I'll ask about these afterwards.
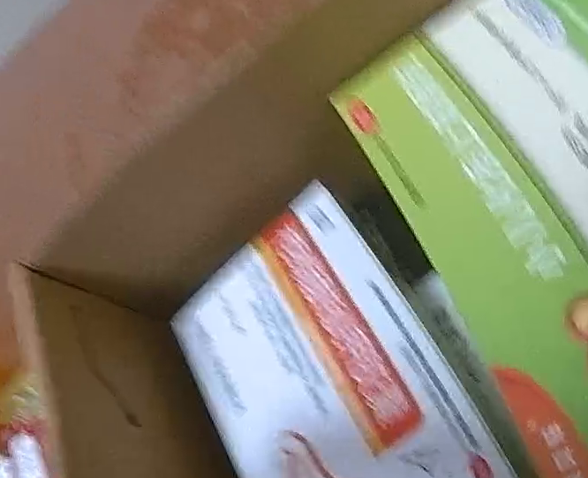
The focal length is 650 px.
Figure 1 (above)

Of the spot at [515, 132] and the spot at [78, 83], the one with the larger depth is the spot at [78, 83].
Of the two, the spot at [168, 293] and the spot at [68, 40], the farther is the spot at [68, 40].
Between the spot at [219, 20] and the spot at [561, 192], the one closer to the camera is the spot at [561, 192].
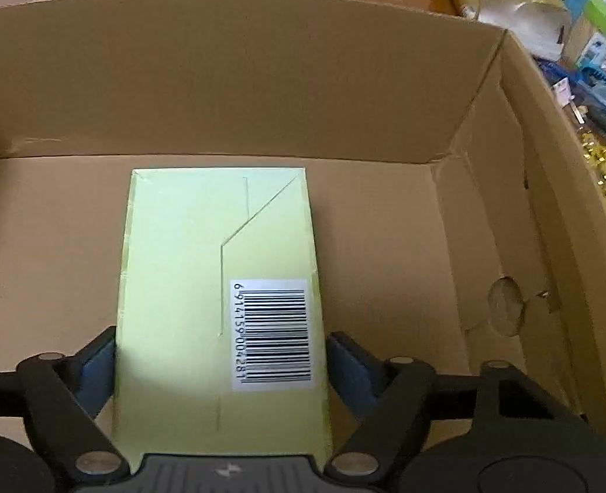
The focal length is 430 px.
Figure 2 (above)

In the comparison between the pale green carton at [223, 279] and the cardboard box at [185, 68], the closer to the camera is the pale green carton.
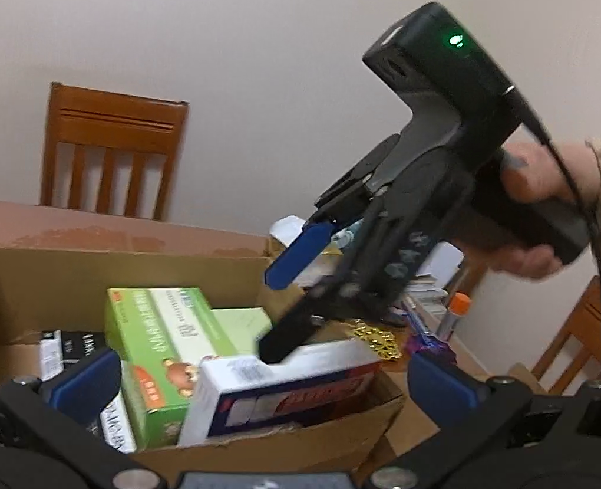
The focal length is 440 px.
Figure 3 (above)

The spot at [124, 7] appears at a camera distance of 39 inches.
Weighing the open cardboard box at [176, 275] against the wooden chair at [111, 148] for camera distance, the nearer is the open cardboard box.
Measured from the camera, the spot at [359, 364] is 11 inches away.
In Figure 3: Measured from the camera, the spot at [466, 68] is 7 inches away.
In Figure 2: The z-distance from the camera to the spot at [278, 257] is 6 inches.
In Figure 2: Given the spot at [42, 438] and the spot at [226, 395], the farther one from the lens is the spot at [226, 395].
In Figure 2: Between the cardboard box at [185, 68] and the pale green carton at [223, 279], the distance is 4 inches.
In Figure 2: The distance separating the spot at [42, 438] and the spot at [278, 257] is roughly 4 inches.
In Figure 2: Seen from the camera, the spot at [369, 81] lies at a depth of 8 inches.
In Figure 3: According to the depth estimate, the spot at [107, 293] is 15 inches from the camera.
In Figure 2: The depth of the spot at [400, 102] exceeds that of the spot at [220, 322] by 3 inches.
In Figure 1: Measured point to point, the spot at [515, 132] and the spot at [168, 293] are 6 inches apart.
